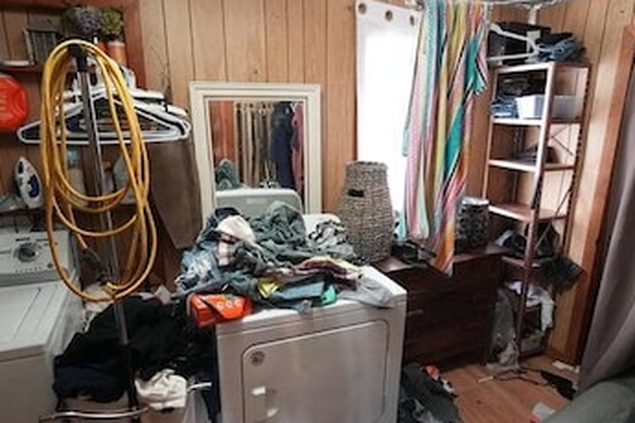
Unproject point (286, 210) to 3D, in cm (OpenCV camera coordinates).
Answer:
(-14, 0, 205)

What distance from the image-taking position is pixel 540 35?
2494 millimetres

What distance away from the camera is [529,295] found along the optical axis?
2747mm

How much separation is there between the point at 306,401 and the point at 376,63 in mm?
1825

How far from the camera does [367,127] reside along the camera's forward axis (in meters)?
2.50

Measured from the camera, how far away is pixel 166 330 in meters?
1.49

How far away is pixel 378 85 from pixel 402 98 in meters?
0.17

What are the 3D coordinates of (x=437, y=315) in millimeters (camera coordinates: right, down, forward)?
(710, 617, 2441)

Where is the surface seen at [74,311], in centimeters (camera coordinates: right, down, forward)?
(-96, 40, 170)

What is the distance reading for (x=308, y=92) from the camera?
2.32 meters

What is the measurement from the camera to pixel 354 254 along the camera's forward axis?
2005 millimetres

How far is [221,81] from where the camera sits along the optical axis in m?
2.14

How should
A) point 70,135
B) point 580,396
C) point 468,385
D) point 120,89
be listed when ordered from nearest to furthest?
point 120,89 → point 70,135 → point 580,396 → point 468,385

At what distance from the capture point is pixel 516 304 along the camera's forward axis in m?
2.71

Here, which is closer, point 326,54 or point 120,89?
point 120,89

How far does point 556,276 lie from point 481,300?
56cm

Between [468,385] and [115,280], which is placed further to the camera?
[468,385]

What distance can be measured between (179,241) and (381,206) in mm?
1043

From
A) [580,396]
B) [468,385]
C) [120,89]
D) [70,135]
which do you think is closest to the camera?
[120,89]

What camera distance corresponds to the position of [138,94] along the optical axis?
1.65 metres

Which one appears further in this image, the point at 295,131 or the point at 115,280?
the point at 295,131

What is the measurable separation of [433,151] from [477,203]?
1.68 ft

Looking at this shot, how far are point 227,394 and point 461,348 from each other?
1627mm
